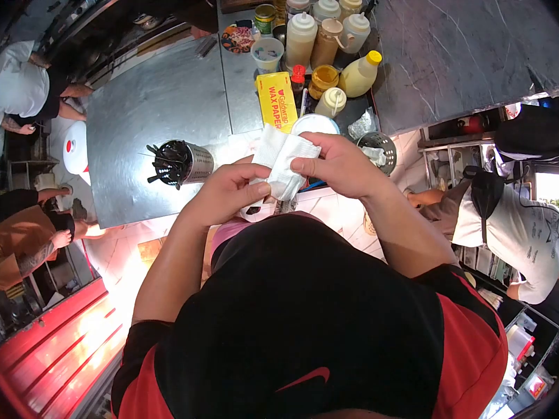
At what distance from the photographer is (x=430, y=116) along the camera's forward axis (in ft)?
1.13

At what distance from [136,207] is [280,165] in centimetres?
61.9

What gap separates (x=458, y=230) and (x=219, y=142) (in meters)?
0.99

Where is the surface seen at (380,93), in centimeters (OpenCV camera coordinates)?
(29.3, -34.7, 51.6)

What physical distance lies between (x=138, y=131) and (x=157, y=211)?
290mm

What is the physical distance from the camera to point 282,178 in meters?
0.31

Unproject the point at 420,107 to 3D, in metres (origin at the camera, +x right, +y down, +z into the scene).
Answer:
(0.315, -0.236, 0.366)

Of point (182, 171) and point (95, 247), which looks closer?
point (182, 171)

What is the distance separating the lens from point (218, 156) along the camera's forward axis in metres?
0.65

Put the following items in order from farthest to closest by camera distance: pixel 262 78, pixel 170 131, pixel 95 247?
1. pixel 95 247
2. pixel 170 131
3. pixel 262 78

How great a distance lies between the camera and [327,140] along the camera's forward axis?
0.29 meters

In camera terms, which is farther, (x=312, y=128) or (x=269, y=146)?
(x=312, y=128)

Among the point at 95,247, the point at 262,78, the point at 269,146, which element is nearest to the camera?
the point at 269,146

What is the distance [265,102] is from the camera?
52.1 cm

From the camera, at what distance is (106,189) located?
2.018ft

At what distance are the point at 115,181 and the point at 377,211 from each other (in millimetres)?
822

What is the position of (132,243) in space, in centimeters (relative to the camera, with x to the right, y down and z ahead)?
(-115.0, 25.4, 136.4)

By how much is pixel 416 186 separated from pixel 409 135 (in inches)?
15.43

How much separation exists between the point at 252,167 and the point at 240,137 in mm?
244

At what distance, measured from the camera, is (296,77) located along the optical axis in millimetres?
465

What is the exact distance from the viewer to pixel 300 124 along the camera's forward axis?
509 mm

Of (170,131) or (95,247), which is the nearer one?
(170,131)

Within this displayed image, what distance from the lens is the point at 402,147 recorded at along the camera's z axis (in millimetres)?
1313
